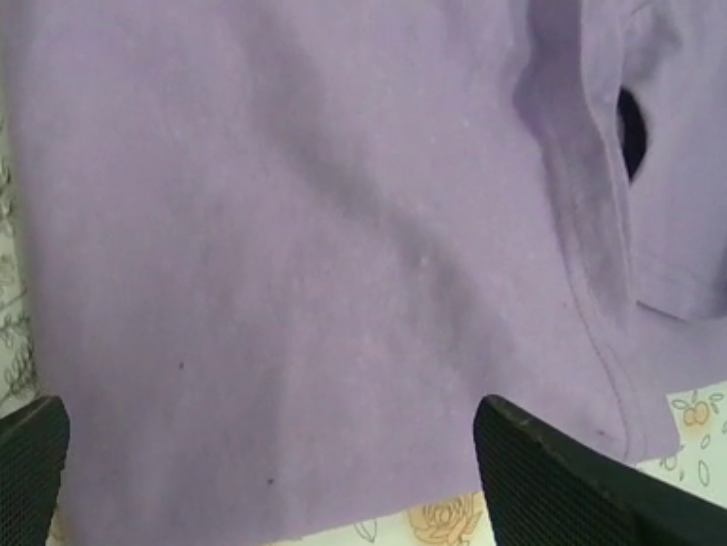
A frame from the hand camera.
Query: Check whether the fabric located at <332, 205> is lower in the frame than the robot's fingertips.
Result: No.
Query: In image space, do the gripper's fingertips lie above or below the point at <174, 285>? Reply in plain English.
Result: The gripper's fingertips appear below the point at <174, 285> in the picture.
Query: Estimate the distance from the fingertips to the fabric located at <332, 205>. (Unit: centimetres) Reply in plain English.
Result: My estimate: 9.6 centimetres.
